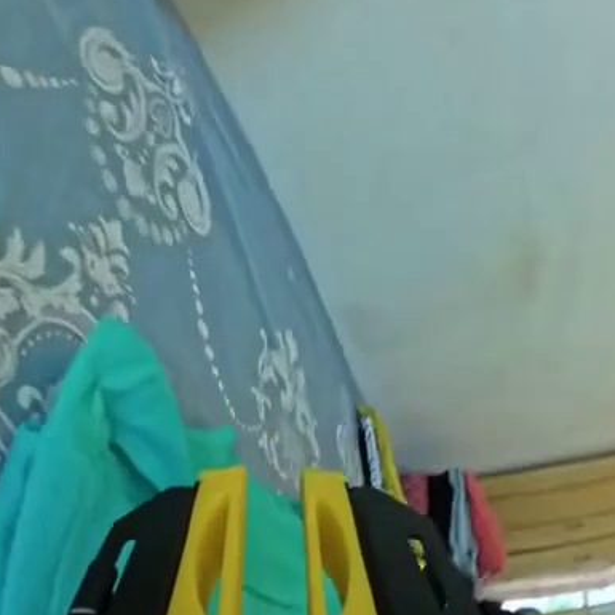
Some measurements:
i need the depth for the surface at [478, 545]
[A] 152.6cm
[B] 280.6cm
A
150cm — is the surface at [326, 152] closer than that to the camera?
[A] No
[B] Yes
B
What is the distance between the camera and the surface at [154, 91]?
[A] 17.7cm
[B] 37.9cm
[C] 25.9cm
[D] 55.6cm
D
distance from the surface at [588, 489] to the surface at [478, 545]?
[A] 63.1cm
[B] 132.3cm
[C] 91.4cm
C
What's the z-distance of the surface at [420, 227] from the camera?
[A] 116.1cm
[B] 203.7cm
A
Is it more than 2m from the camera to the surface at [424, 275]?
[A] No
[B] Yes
A
